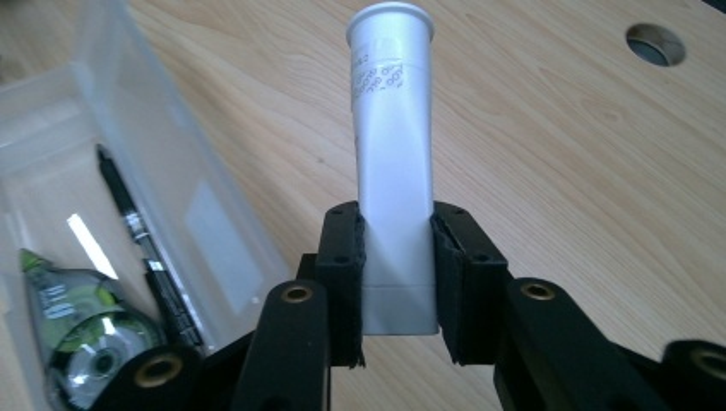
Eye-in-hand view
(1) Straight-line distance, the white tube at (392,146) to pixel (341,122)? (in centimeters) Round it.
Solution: Looks like 17 centimeters.
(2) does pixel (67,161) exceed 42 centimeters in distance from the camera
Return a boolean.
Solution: false
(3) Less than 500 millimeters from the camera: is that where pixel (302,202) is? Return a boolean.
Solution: true
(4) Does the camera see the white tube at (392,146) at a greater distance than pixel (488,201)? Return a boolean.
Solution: false
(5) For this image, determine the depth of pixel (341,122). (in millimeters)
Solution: It's 252 millimeters away.
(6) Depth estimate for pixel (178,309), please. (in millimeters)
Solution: Pixel (178,309) sits about 192 millimeters away.
